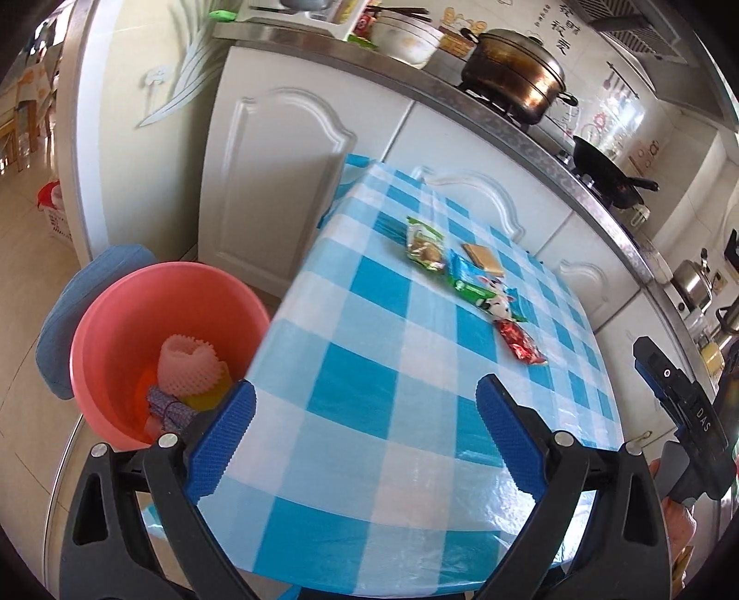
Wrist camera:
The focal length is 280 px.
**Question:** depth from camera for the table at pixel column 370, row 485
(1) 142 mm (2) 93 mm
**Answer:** (1) 142 mm

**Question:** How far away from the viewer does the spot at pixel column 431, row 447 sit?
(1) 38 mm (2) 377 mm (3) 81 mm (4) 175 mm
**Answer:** (4) 175 mm

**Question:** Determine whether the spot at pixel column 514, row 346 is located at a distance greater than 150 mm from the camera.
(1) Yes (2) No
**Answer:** (1) Yes

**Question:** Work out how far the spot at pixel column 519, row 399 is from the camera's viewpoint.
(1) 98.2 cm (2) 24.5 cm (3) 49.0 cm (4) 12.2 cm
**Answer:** (2) 24.5 cm

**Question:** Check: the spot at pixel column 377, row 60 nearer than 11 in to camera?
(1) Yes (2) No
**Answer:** (2) No

